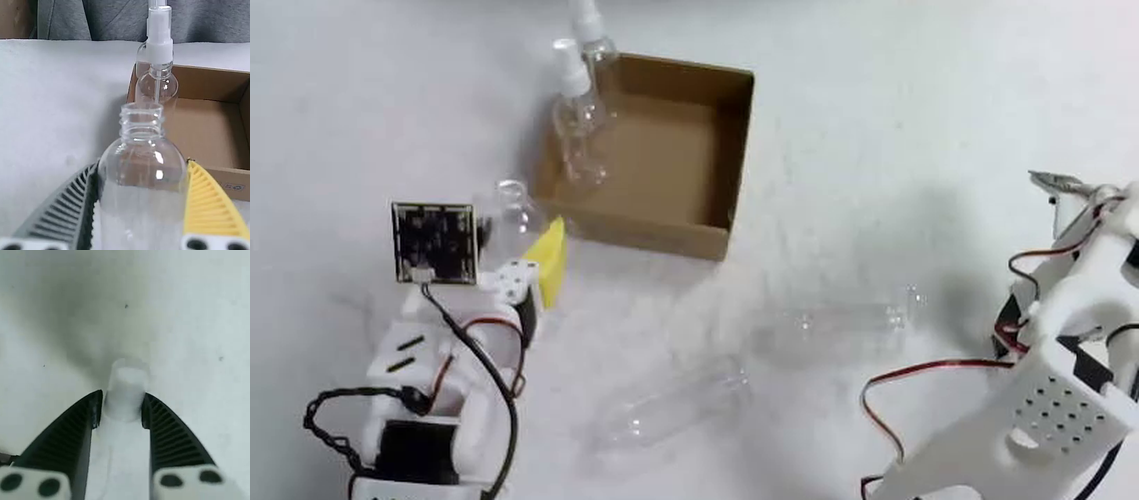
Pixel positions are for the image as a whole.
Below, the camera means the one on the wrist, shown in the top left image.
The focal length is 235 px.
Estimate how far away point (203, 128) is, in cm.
32.3
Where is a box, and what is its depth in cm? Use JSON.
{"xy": [222, 111], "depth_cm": 34.5}
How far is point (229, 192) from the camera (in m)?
0.241
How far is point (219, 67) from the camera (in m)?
0.429
